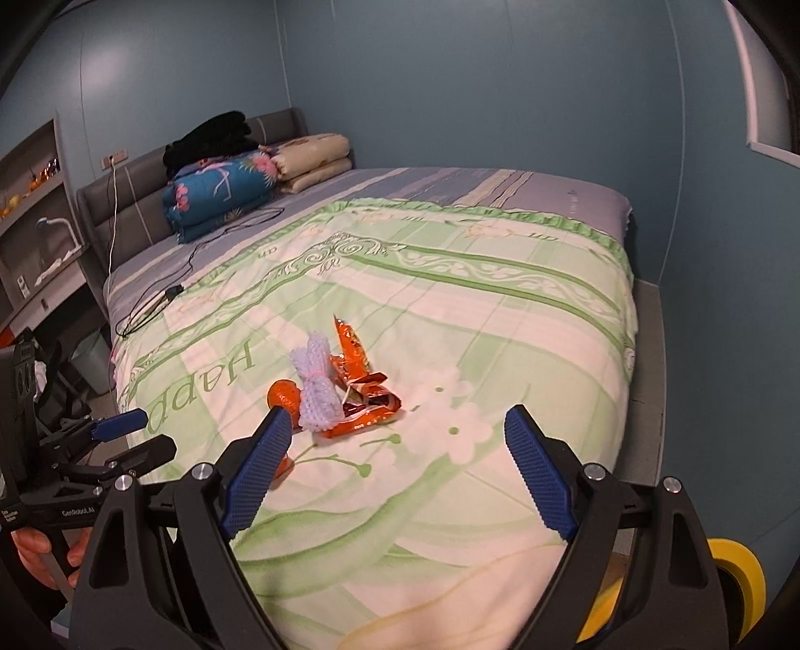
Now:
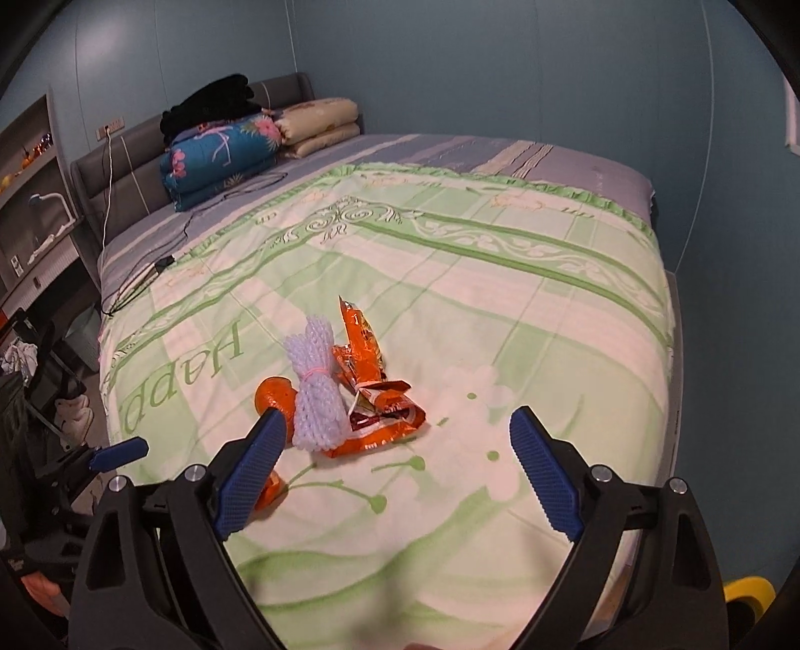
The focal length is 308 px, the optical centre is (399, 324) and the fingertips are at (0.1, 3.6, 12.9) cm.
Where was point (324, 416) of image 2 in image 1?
[323, 401]
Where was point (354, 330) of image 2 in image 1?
[346, 341]
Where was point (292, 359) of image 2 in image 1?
[297, 366]
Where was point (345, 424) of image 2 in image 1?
[339, 409]
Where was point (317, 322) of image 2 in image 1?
[316, 336]
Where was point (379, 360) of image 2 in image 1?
[366, 366]
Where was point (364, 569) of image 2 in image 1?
[353, 521]
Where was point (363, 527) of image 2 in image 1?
[353, 489]
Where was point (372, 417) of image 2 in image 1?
[360, 406]
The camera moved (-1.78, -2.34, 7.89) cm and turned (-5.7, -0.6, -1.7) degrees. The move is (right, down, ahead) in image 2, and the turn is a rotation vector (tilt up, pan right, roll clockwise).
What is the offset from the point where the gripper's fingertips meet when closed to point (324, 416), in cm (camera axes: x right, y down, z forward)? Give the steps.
In image 1: (323, 401)
Lens distortion: small
Without the rotation = (323, 401) rotated by (5.7, 0.6, 1.7) degrees = (326, 367)
Disparity in y = 367 - 416 = -49 px
Pixels from centre = 367 - 324 = 43 px
Depth = (focal length · move down - pixels from centre · move ahead) / disparity = (308 · (-2.34) - 43 · 7.89) / (-49) = (-720.72 - 339.27) / (-49) = -1059.99 / (-49) = 21.6 cm
Right of the camera ≈ -5.6 cm
Down from the camera ≈ 6.7 cm
Offset = (right, down, depth) - fingertips = (-5.6, 6.7, 21.6) - (0.1, 3.6, 12.9) = (-5.7, 3.1, 8.7) cm
Between the fingers? no
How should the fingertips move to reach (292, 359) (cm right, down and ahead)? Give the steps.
In image 1: (297, 366)
Lens distortion: small
Without the rotation = (297, 366) rotated by (5.7, 0.6, 1.7) degrees = (301, 332)
Disparity in y = 332 - 359 = -27 px
Pixels from centre = 332 - 324 = 8 px
Depth = (focal length · move down - pixels from centre · move ahead) / disparity = (308 · (-2.34) - 8 · 7.89) / (-27) = (-720.72 - 63.12) / (-27) = -783.84 / (-27) = 29.0 cm
Right of the camera ≈ -10.6 cm
Down from the camera ≈ 3.4 cm
Offset = (right, down, depth) - fingertips = (-10.6, 3.4, 29.0) - (0.1, 3.6, 12.9) = (-10.7, -0.2, 16.1) cm
Between the fingers? no
